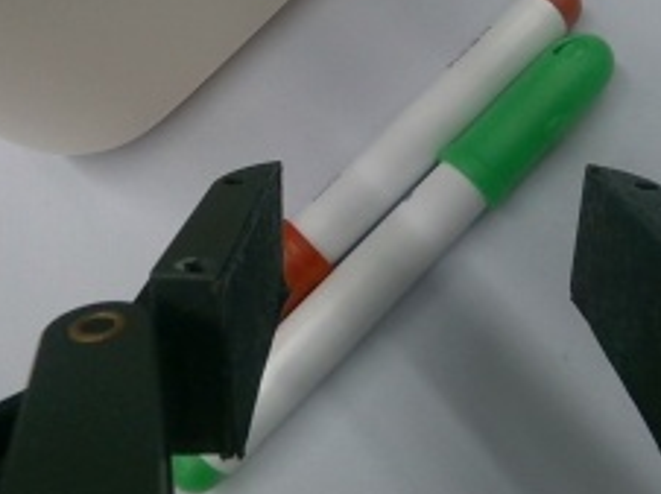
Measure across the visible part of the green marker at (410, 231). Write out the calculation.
Actual size: about 1.4 cm
Edge pixels: (392, 214), (438, 259)
Size in the image = sqrt((438 - 392)^2 + (259 - 214)^2) = 64 px
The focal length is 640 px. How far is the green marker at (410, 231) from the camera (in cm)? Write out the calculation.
Depth = focal length * actual size / size in the image = 640 * 1.4 / 64 = 14.0 cm
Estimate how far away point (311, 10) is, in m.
0.18
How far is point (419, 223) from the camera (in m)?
0.14
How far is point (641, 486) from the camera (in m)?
0.12
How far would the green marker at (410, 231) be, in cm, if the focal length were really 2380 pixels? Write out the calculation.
Depth = focal length * actual size / size in the image = 2380 * 1.4 / 64 = 52.1 cm
